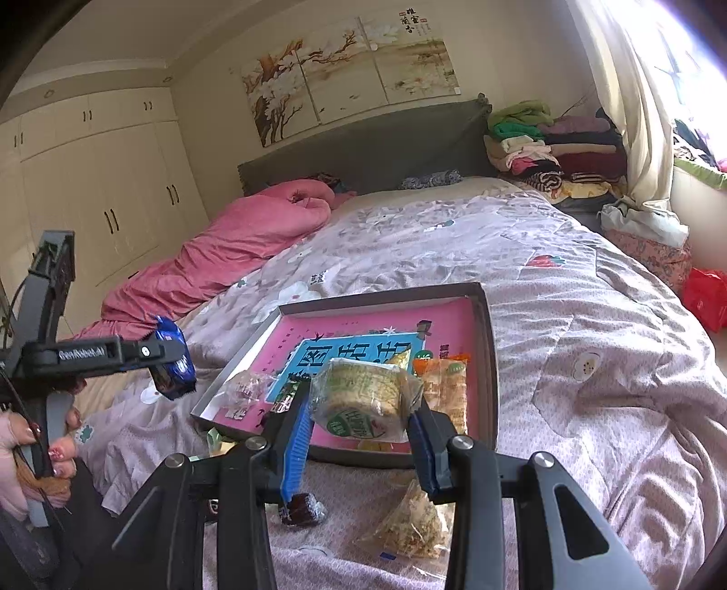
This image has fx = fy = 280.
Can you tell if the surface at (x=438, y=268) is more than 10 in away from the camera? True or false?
true
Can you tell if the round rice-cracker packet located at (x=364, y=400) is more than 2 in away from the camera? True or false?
true
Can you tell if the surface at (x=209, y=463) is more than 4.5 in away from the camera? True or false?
false
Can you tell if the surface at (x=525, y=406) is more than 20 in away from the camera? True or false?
false
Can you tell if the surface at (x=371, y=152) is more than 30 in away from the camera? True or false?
true
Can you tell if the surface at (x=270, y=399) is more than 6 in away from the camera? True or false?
true
